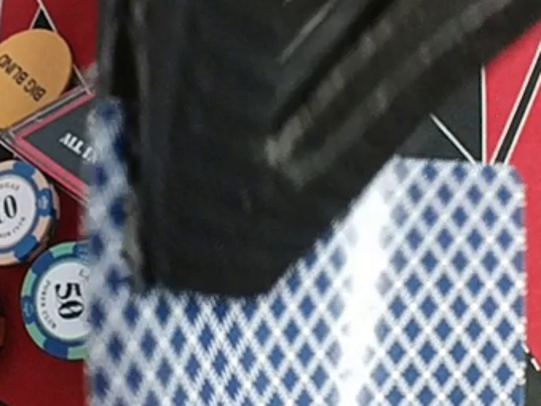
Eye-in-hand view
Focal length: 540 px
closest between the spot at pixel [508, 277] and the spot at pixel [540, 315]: the spot at pixel [508, 277]
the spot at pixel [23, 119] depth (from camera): 8.1 inches
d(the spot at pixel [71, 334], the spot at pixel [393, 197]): 5.5 inches
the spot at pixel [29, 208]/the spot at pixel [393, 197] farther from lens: the spot at pixel [29, 208]
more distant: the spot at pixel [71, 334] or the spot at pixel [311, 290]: the spot at pixel [71, 334]
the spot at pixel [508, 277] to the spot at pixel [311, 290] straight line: 1.1 inches
